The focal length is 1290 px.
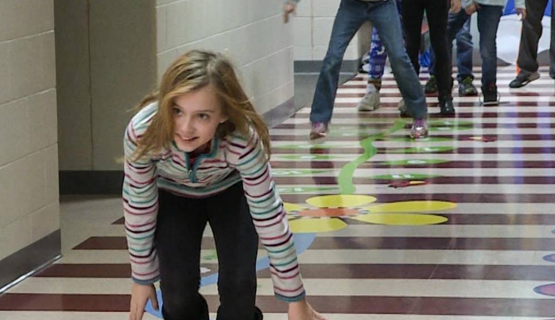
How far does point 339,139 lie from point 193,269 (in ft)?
17.6

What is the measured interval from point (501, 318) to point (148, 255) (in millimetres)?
1670

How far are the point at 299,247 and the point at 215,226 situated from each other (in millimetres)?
2336

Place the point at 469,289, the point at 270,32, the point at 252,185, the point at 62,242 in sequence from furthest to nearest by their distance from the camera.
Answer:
the point at 270,32
the point at 62,242
the point at 469,289
the point at 252,185

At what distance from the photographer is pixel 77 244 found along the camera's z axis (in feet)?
18.7

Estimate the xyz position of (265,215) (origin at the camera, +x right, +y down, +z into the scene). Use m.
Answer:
(-0.03, 0.13, 3.02)

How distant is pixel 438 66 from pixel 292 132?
1.14 m

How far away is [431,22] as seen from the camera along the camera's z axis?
905 cm

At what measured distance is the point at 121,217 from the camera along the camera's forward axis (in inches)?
247

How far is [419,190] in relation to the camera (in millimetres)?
6729

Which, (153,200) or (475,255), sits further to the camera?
(475,255)

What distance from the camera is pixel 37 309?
4.66 m

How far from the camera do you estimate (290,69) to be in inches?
391

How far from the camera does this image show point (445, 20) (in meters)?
9.05

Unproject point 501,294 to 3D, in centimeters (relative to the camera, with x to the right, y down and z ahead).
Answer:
(82, 49, 469)

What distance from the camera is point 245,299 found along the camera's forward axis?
10.5ft

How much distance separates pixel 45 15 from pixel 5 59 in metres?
0.42

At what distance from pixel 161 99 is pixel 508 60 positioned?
398 inches

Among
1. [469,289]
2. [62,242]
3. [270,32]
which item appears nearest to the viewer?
[469,289]

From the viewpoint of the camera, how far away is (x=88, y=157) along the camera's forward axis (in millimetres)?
6876

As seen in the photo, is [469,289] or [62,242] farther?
[62,242]

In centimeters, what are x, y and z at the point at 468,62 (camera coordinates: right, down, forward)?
(155, -80, 1045)

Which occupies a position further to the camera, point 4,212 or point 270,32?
point 270,32
